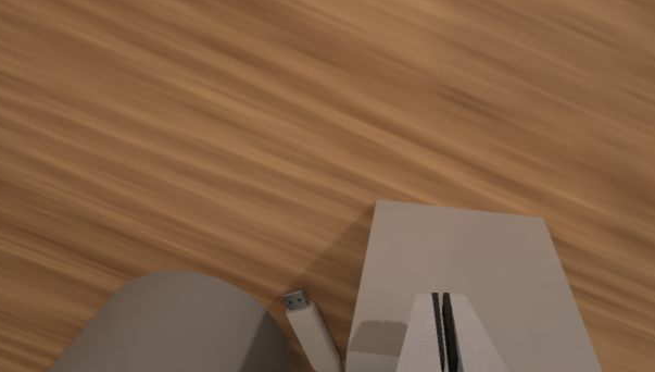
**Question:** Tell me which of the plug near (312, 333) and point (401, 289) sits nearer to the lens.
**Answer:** point (401, 289)

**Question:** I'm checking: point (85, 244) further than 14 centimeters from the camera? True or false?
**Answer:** true

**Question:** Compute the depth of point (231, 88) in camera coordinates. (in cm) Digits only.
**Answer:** 18.0

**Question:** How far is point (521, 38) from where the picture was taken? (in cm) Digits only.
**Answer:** 15.8

